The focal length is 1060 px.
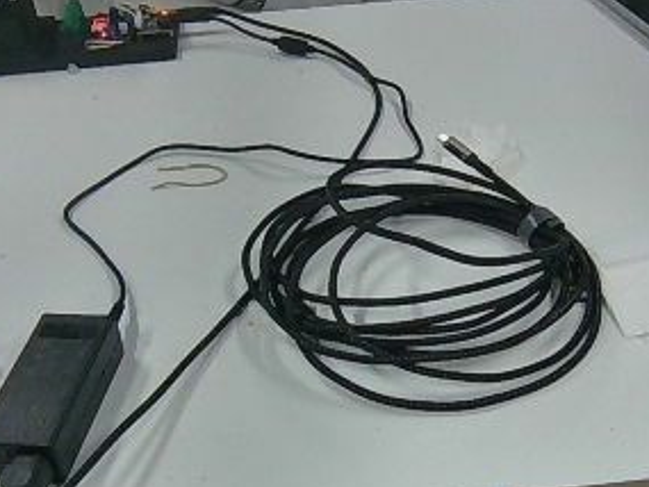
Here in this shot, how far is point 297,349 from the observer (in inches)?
25.09

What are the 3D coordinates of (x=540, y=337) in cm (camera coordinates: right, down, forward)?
(12.9, 5.6, 62.1)

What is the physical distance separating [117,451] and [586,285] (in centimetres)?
29.6

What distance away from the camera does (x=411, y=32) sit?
975 millimetres

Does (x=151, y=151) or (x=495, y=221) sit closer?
(x=495, y=221)

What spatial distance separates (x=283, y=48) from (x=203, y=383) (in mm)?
430

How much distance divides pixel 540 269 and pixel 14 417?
1.056 ft

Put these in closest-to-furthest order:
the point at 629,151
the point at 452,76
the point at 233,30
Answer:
the point at 629,151
the point at 452,76
the point at 233,30

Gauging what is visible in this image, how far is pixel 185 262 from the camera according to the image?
2.360 ft

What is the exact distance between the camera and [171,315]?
2.211 ft

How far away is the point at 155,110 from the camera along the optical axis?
0.898 m

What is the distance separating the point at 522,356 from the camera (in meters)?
0.609

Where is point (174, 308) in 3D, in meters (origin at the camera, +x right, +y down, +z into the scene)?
(-0.094, 0.041, 0.678)

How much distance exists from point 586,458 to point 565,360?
7.4 centimetres

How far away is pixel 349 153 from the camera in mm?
815

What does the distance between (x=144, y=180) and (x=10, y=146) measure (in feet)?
0.428

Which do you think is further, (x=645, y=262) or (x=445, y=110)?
(x=445, y=110)

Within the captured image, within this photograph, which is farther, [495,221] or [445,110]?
[445,110]

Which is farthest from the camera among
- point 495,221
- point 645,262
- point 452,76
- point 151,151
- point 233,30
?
point 233,30

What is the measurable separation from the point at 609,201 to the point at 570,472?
254 millimetres

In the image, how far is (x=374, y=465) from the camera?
1.819 ft

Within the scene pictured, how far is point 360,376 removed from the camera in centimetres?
60.9

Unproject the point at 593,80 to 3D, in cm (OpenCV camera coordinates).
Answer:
(22.1, -13.4, 87.4)
